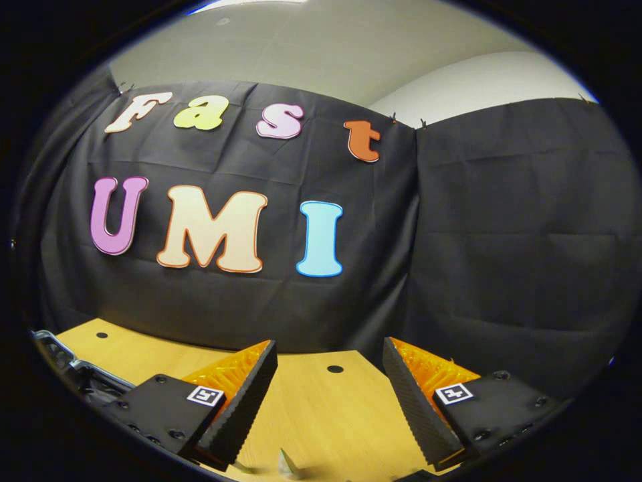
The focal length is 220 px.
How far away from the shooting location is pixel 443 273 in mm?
229

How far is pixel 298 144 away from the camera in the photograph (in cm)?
22.1

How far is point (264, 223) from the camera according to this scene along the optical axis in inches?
7.81

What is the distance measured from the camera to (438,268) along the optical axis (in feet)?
0.774

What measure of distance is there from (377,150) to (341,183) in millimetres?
88

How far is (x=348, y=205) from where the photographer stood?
231 millimetres

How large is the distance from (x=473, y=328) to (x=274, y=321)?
22.2 centimetres

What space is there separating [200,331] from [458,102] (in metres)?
0.632

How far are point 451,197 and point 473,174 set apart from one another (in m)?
0.048

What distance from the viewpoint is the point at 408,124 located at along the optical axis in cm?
42.9

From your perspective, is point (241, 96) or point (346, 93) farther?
point (346, 93)

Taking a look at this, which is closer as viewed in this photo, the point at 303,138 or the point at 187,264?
the point at 187,264

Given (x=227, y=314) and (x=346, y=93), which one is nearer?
(x=227, y=314)

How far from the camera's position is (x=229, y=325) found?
0.179m

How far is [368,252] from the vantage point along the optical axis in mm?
235

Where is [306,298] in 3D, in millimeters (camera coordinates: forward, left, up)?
(205, 15, -64)

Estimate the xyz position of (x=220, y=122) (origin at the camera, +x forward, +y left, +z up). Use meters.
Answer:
(0.192, 0.119, 0.156)

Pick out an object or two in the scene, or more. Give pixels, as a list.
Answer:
- table [332,408]
